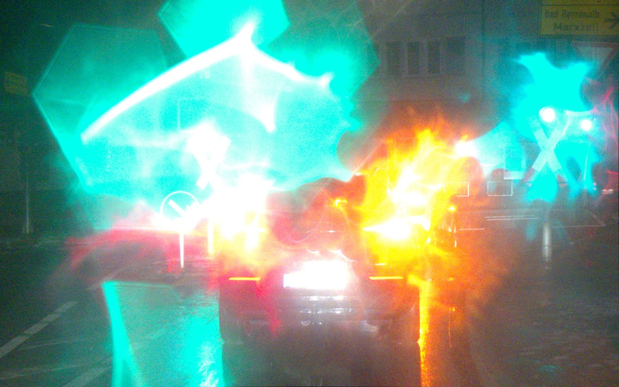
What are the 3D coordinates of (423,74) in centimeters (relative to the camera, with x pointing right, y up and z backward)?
(428, 424, -4088)

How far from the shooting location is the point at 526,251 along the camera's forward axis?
20582 millimetres

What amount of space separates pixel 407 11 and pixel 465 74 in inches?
125

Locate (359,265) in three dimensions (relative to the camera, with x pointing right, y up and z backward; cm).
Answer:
(43, -62, -914)

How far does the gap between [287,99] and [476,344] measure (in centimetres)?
3255

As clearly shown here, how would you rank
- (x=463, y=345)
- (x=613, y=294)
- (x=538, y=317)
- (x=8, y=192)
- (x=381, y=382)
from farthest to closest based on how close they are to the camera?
1. (x=8, y=192)
2. (x=613, y=294)
3. (x=538, y=317)
4. (x=463, y=345)
5. (x=381, y=382)

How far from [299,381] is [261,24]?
33470mm

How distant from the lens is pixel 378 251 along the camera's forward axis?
360 inches

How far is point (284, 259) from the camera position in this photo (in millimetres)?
9183

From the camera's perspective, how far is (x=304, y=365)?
9032 millimetres

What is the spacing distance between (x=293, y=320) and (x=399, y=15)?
32967 millimetres

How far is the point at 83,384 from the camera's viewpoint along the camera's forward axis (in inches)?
315

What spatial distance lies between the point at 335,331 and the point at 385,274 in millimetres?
624

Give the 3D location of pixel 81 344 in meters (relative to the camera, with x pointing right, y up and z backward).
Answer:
(-2.01, -1.36, -9.81)

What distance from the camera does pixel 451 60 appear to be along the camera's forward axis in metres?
40.7

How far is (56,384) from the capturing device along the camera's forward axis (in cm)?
795

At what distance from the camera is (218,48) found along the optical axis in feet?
139

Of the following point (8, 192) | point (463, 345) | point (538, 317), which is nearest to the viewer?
point (463, 345)

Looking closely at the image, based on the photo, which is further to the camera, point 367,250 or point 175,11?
point 175,11

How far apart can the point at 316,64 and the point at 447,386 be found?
34289 millimetres

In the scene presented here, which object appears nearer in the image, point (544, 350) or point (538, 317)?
point (544, 350)

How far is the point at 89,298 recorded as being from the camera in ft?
43.6

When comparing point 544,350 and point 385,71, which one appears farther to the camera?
point 385,71
